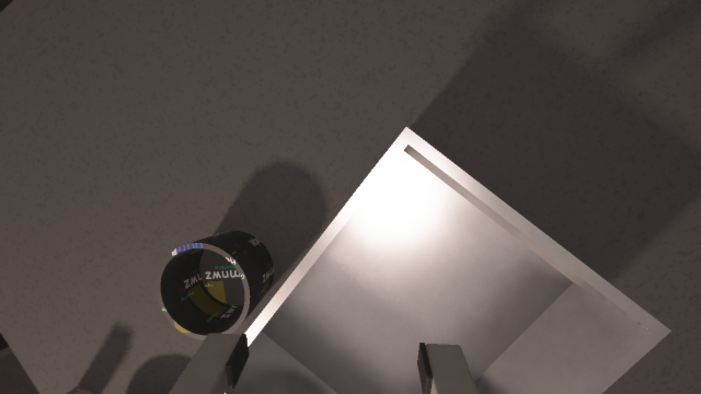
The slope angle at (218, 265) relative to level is 0°.
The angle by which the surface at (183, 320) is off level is 87°.
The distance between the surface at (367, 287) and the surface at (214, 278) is 11.9 cm.
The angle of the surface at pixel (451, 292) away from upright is 90°.
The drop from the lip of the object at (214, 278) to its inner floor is 3.8 cm.
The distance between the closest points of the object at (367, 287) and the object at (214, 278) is 0.6 cm.
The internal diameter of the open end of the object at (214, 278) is 5.8 cm.
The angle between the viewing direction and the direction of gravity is 10°.
